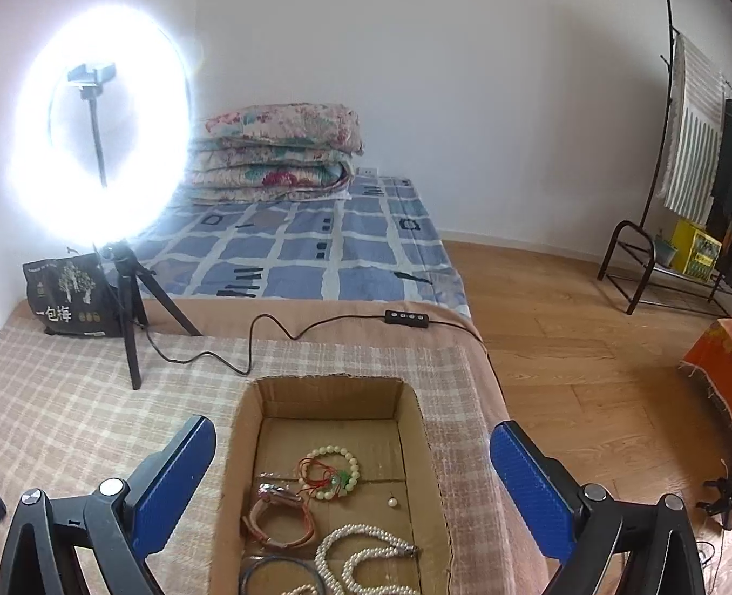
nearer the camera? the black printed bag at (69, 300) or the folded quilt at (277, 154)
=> Closer: the black printed bag
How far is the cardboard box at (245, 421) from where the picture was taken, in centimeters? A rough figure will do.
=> I'd estimate 30 centimeters.
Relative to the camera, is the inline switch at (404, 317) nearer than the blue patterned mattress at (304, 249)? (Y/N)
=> Y
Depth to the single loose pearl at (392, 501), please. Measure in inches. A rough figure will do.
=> About 11 inches from the camera.
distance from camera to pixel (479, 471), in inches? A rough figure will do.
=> Its depth is about 12 inches.
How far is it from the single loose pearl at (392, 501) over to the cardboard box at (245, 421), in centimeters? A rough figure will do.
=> Somewhere around 16 centimeters.
